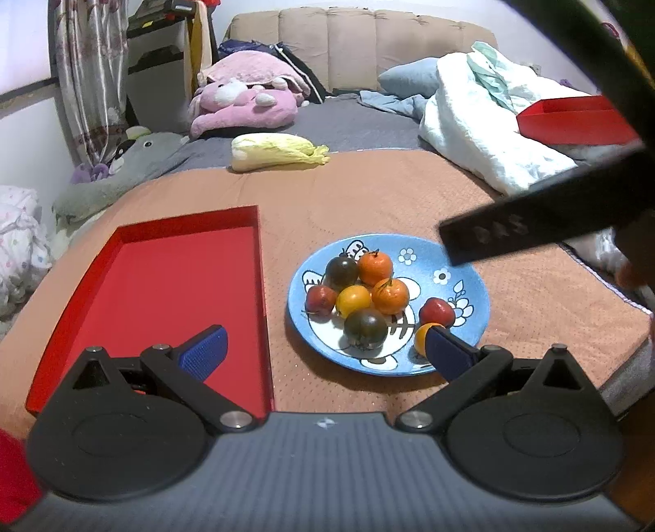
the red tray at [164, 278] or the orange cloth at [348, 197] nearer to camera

the red tray

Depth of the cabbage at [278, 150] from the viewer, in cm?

61.6 cm

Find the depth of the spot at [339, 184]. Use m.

0.555 m

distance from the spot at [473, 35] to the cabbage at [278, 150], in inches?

79.6 in

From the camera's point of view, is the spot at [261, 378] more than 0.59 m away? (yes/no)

no

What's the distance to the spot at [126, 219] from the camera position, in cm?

48.5 cm

